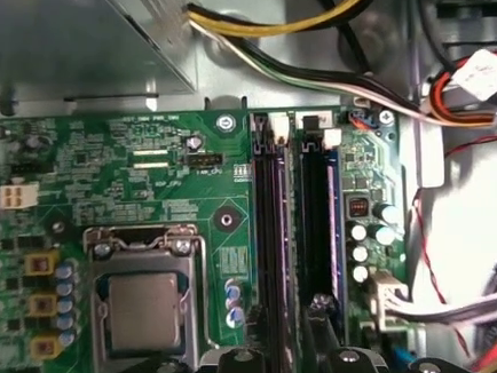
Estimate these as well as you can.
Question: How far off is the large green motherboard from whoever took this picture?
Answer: 20.4 centimeters

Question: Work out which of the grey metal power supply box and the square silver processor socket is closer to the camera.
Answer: the grey metal power supply box

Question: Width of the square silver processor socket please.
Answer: 3.1 centimeters

